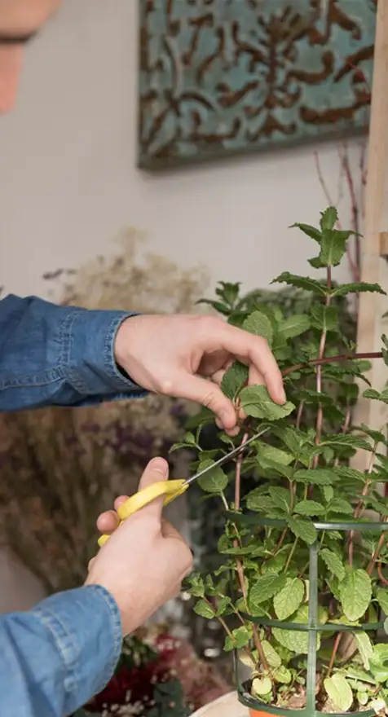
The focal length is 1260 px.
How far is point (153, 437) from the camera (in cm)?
150.9
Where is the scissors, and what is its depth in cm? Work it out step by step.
Pixel: (172, 487)
Opposite edges: (99, 539), (268, 428)
Span in pixels = sqrt((268 - 99)**2 + (539 - 428)**2) = 202 px
True span ~ 16.0 cm
Distance = focal length * true span / span in pixels = 1260 * 16.0 / 202 = 99.8 cm
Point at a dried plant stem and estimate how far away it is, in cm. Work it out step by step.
Pixel: (332, 360)
Opposite edges: (282, 371), (381, 352)
Span in pixels = sqrt((381 - 282)**2 + (371 - 352)**2) = 101 px
True span ~ 8.4 cm
Distance = focal length * true span / span in pixels = 1260 * 8.4 / 101 = 104.8 cm
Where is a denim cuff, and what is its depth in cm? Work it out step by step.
Pixel: (95, 354)
Opposite edges: (80, 309), (108, 395)
Span in pixels = sqrt((108 - 80)**2 + (395 - 309)**2) = 90 px
True span ~ 8.6 cm
Distance = focal length * true span / span in pixels = 1260 * 8.6 / 90 = 120.4 cm
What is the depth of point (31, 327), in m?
1.221
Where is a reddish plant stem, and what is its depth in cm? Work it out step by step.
Pixel: (240, 561)
Opposite edges: (243, 436), (266, 670)
Span in pixels = sqrt((266 - 243)**2 + (670 - 436)**2) = 235 px
True span ~ 20.0 cm
Distance = focal length * true span / span in pixels = 1260 * 20.0 / 235 = 107.2 cm
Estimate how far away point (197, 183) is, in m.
1.516
